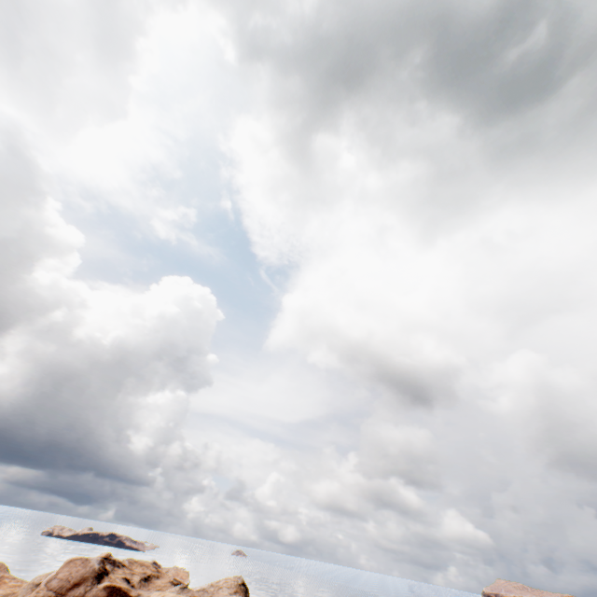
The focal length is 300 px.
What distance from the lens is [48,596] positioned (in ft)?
108

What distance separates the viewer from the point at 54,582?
3428cm

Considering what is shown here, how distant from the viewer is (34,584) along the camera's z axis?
115 ft

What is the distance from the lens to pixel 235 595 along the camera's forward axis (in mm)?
35250

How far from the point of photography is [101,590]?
3347 cm

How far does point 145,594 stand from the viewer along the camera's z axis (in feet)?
115

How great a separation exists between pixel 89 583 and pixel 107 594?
2.93 metres

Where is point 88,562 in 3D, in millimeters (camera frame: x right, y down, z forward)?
(-25501, 31947, 36188)

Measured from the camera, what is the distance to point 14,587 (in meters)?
38.0

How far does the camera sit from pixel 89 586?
33875 millimetres

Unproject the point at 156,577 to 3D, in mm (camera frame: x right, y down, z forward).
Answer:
(-23396, 45949, 49094)

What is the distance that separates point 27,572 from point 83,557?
6368 centimetres

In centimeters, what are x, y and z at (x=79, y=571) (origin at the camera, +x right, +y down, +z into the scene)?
(-2581, 3219, 3522)

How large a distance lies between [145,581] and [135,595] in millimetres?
17647

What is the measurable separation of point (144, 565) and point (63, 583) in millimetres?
21275

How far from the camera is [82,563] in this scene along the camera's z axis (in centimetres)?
3594
